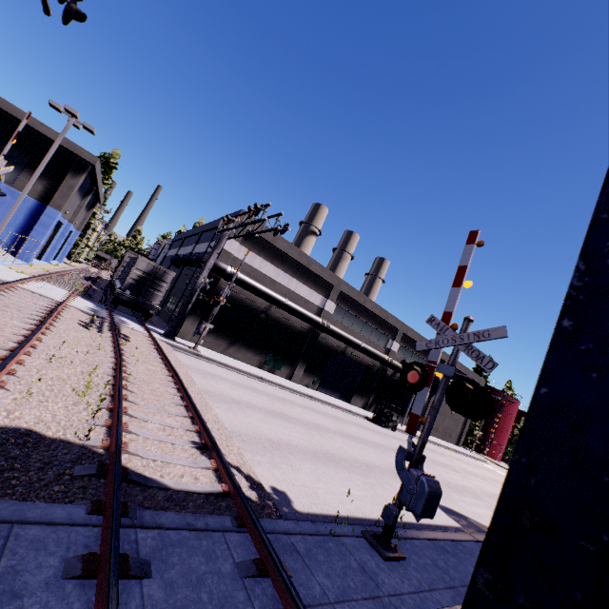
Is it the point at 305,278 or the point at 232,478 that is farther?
the point at 305,278

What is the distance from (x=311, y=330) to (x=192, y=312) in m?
11.2

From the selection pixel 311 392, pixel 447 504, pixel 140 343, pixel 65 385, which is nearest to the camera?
pixel 65 385

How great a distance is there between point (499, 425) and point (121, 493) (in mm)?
68385

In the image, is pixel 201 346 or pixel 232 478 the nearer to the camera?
pixel 232 478

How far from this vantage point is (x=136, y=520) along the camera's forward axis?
3977mm

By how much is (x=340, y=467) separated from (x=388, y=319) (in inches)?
982

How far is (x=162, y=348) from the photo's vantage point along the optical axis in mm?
15039

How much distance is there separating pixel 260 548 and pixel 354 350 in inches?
1122

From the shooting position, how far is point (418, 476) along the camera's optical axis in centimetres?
598

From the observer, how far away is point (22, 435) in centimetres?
475

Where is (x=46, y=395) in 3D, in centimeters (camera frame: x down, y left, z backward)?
(187, 532, -627)

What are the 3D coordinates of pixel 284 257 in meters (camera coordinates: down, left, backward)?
(-4.10, 1.78, -26.52)

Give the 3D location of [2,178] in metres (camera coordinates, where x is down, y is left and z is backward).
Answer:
(-6.12, 14.67, -14.79)

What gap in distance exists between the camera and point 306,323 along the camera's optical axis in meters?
27.4

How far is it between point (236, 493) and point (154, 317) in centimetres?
2786

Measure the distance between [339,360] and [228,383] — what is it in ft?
56.4

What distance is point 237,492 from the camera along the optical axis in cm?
551

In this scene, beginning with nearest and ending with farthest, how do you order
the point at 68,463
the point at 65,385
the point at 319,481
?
the point at 68,463 → the point at 65,385 → the point at 319,481

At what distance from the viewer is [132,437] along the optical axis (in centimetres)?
612

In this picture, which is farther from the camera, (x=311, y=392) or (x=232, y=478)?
(x=311, y=392)

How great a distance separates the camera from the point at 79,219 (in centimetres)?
4050

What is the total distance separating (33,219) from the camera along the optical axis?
25688 mm
